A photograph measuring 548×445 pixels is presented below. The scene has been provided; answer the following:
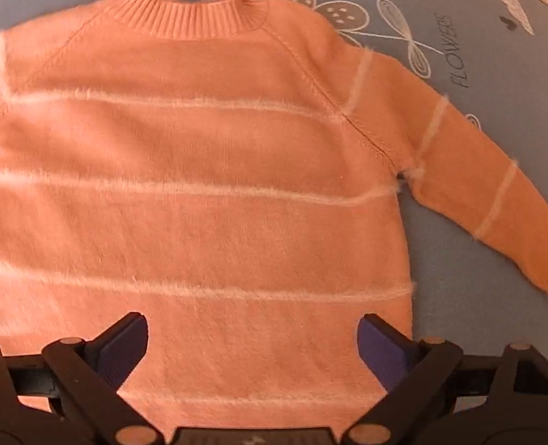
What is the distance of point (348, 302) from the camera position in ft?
1.050

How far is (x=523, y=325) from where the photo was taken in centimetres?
35.4

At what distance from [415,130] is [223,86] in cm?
19.3

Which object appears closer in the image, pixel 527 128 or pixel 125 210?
pixel 125 210

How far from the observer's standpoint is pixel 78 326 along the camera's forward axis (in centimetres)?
27.5

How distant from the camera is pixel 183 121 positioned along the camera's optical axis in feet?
1.113

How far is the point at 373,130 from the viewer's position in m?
0.367

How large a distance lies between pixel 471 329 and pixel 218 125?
303mm

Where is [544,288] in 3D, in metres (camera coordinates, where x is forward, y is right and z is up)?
(0.365, 0.300, -0.072)

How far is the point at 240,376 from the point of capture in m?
0.289

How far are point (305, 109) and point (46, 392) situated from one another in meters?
0.329

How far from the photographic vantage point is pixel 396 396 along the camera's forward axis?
0.248ft

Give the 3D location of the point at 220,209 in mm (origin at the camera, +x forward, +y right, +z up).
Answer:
(323, -43, 10)

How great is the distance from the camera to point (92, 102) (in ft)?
1.072

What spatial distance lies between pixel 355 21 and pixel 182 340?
0.394 meters

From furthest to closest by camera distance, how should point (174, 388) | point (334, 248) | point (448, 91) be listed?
point (448, 91), point (334, 248), point (174, 388)

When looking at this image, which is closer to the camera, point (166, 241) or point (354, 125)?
point (166, 241)

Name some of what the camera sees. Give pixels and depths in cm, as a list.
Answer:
- blue flowered bedsheet (523, 164): 41.3 cm
- orange sweater (172, 164): 32.6 cm
